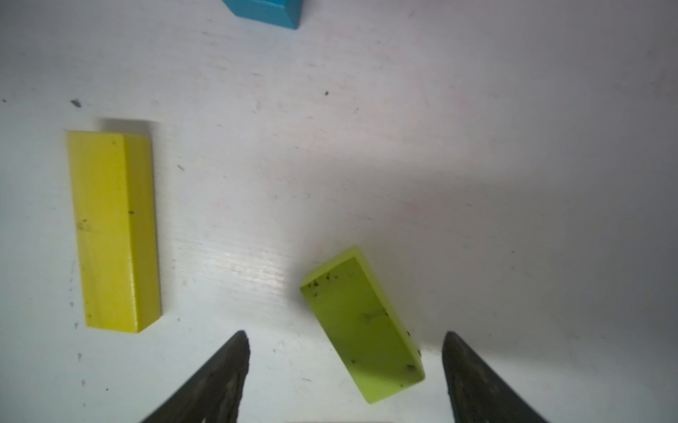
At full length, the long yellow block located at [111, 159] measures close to 0.089 m.
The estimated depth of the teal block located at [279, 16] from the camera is 0.093 m.
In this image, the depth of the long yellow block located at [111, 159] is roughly 0.106 m.
